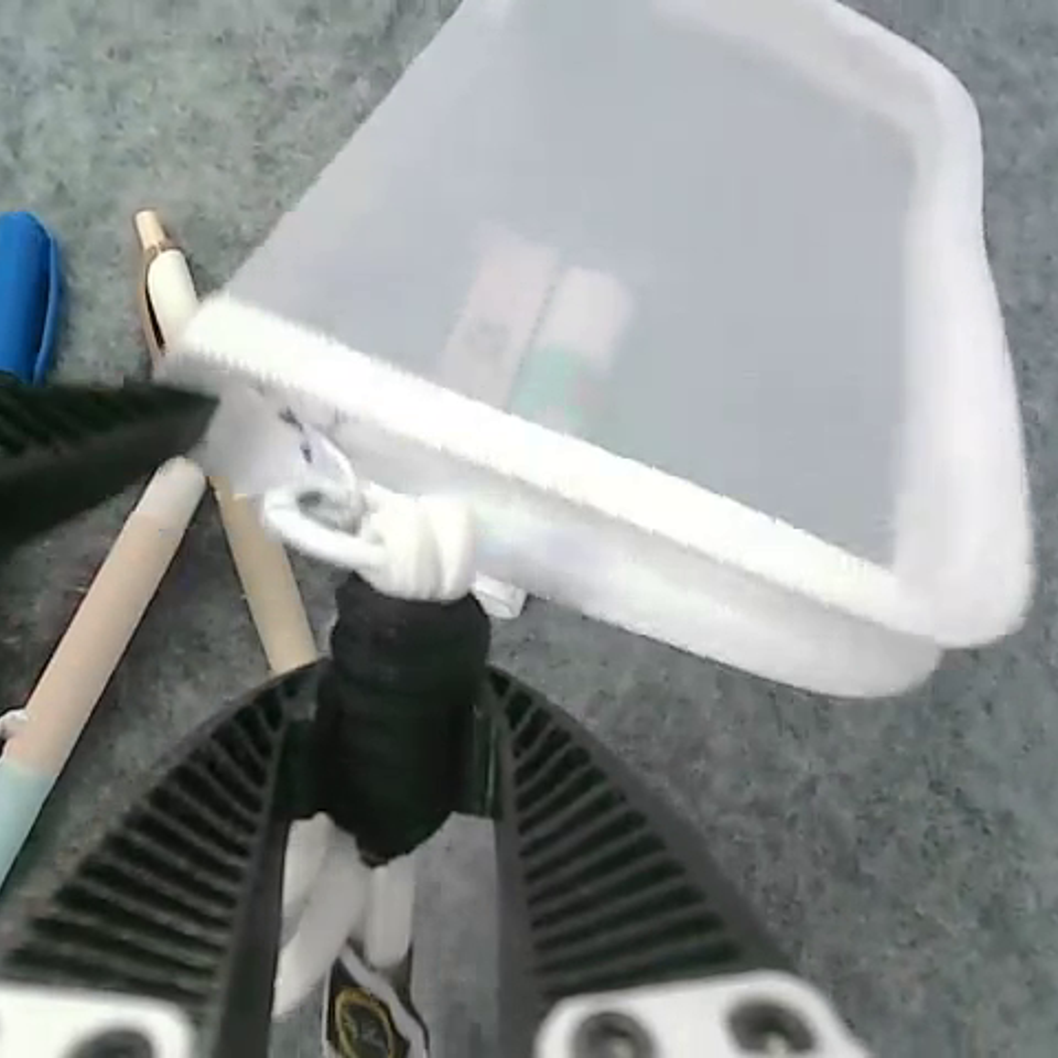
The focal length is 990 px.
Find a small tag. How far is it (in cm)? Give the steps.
Location: (369, 1015)
Opposite edges: (327, 1000), (411, 1000)
Span in pixels = 411 − 327 = 84 px
True span ≈ 1.1 cm
Depth = focal length × true span / span in pixels = 990 × 1.1 / 84 = 13.0 cm
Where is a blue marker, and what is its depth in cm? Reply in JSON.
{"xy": [23, 292], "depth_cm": 22.9}
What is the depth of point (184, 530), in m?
0.222
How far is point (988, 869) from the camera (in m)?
0.221
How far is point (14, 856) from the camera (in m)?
0.200
